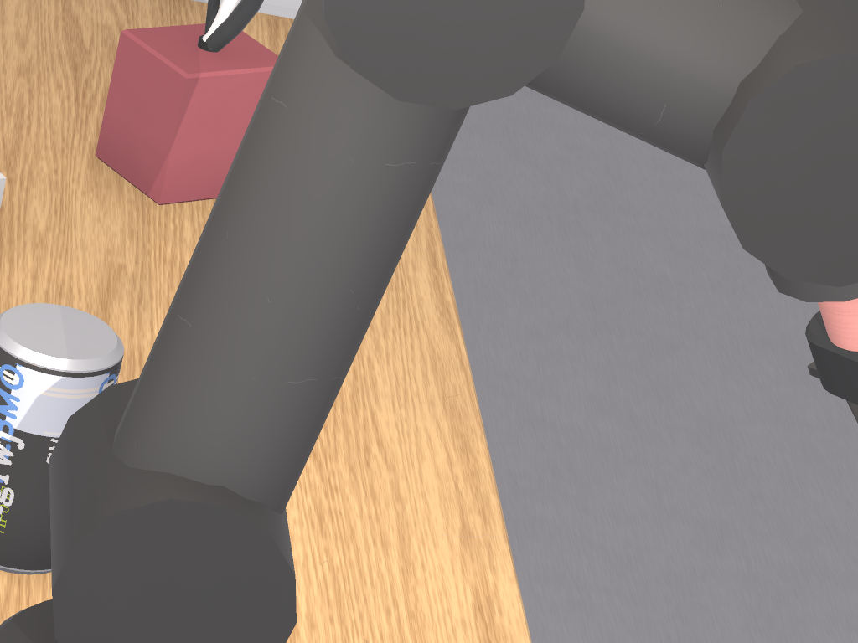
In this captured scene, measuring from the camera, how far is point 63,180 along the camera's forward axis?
2.161 metres

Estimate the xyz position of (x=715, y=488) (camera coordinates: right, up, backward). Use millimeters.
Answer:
(315, -184, -3822)

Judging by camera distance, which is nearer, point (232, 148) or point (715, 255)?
point (232, 148)

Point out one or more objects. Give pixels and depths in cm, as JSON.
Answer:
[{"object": "can", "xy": [38, 411], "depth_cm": 168.1}]

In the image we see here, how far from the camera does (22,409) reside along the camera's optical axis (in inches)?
66.22

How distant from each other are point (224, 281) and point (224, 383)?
45 millimetres

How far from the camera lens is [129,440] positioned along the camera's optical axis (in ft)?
5.025

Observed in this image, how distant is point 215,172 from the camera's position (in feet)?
7.138

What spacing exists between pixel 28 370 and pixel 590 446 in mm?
2204

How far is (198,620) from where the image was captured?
1.525 m

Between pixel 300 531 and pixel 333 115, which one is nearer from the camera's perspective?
pixel 333 115

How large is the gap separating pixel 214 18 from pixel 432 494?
40.5 centimetres

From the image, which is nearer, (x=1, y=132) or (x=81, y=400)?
(x=81, y=400)

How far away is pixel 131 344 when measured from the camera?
6.496 ft

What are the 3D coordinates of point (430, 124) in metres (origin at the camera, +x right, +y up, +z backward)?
(0.001, 0.083, -1.456)

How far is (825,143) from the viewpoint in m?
1.448

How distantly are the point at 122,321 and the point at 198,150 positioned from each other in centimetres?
19.0

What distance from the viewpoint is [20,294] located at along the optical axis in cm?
200.5
